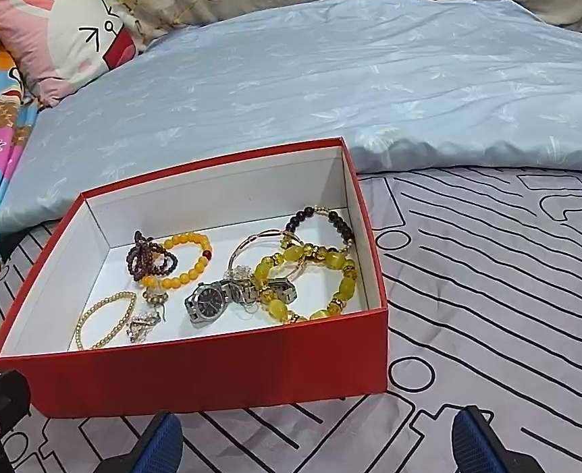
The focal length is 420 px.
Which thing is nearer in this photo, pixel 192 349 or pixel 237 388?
pixel 192 349

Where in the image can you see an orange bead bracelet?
(190, 258)

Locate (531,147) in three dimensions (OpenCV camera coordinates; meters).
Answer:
(0.229, -0.096, 0.353)

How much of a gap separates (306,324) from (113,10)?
1103mm

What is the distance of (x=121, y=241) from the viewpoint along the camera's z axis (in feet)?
1.211

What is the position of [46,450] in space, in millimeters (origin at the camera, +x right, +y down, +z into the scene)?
(-163, 130, 212)

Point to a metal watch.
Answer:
(206, 299)

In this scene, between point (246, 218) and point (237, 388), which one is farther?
point (246, 218)

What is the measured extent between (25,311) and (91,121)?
451 mm

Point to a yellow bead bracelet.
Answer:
(308, 279)

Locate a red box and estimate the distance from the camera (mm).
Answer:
[206, 368], 192 mm

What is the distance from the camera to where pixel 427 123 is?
38.7 cm

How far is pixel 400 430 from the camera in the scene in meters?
0.192

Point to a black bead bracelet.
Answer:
(321, 221)

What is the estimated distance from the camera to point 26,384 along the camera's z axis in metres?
0.137

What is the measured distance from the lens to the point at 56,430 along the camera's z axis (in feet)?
0.733

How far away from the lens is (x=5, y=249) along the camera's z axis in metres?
0.436

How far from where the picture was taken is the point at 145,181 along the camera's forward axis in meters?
0.337

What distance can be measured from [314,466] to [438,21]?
0.906 metres

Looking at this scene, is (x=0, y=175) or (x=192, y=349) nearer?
(x=192, y=349)

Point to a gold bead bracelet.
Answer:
(102, 320)

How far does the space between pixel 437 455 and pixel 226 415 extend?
4.60 inches

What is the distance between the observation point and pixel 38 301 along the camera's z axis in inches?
10.10
